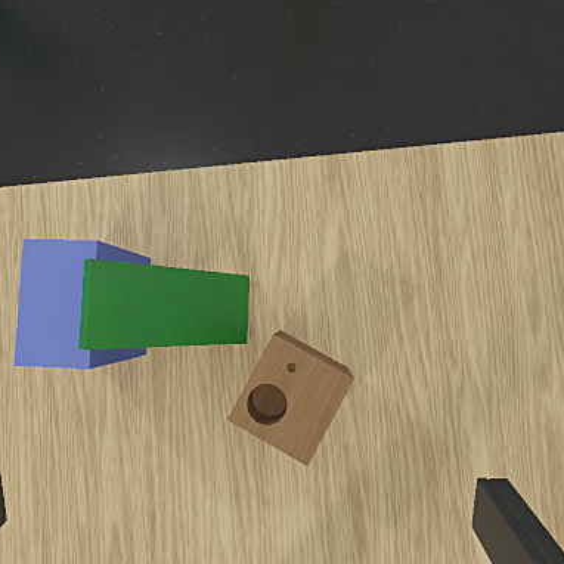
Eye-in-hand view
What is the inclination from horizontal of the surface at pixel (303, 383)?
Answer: 0°
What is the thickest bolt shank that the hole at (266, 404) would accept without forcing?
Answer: 3.3 cm
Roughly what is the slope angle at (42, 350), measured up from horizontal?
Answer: 0°
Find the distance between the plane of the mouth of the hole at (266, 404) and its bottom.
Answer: 3.2 cm
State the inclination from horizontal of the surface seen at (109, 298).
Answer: 49°
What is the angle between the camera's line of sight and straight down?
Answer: 6°
